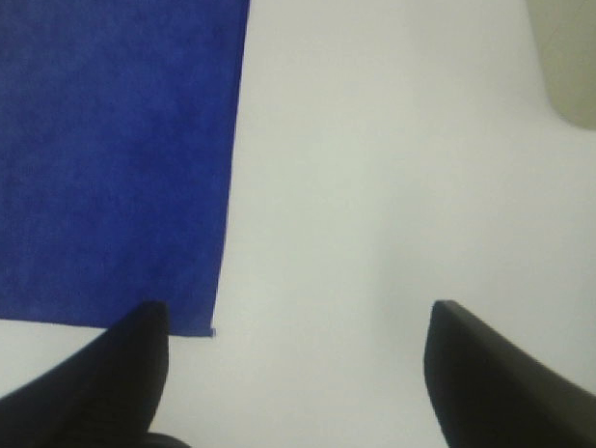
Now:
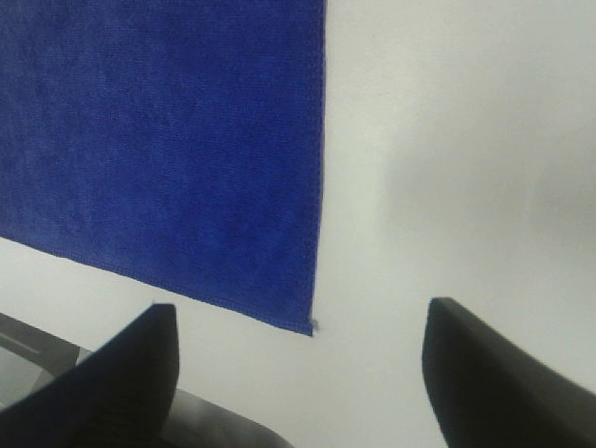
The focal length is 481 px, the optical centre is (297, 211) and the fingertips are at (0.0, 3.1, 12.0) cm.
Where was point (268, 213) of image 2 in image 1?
[186, 256]
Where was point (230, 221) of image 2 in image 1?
[157, 265]
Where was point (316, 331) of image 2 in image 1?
[215, 335]
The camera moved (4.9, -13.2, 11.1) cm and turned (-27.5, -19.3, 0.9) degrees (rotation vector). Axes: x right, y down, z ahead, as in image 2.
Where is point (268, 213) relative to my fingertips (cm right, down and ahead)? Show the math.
Same point in image 1: (186, 256)
Lens distortion: small
Without the rotation = (186, 256) rotated by (27.5, 19.3, -0.9) degrees = (350, 15)
Disparity in y = 15 − 213 = -198 px
Pixels from centre = 15 − 211 = -196 px
Depth = (focal length × move down − pixels from centre × move ahead) / disparity = (481 × (-13.2) − (-196) × 11.1) / (-198) = (-6349.2 − (-2175.6)) / (-198) = -4173.6 / (-198) = 21.1 cm
Right of the camera = (x − centre x) × depth / focal length = (268 − 297) × 21.1 / 481 = -1.3 cm
Down from the camera = (y − centre y) × depth / focal length = (213 − 211) × 21.1 / 481 = 0.1 cm
From the fingertips = (right, down, depth) − fingertips = (-1.3, 0.1, 21.1) − (0.0, 3.1, 12.0) = (-1.3, -3.0, 9.1) cm
Is that point where the fingertips would close? no
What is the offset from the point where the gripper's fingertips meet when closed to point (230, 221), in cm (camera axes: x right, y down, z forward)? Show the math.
Same point in image 1: (157, 265)
Lens distortion: small
Without the rotation = (157, 265) rotated by (27.5, 19.3, -0.9) degrees = (321, 27)
Disparity in y = 27 − 221 = -194 px
Pixels from centre = 27 − 211 = -184 px
Depth = (focal length × move down − pixels from centre × move ahead) / disparity = (481 × (-13.2) − (-184) × 11.1) / (-194) = (-6349.2 − (-2042.4)) / (-194) = -4306.8 / (-194) = 22.2 cm
Right of the camera = (x − centre x) × depth / focal length = (230 − 297) × 22.2 / 481 = -3.1 cm
Down from the camera = (y − centre y) × depth / focal length = (221 − 211) × 22.2 / 481 = 0.5 cm
From the fingertips = (right, down, depth) − fingertips = (-3.1, 0.5, 22.2) − (0.0, 3.1, 12.0) = (-3.1, -2.6, 10.2) cm
Is that point where the fingertips would close? no
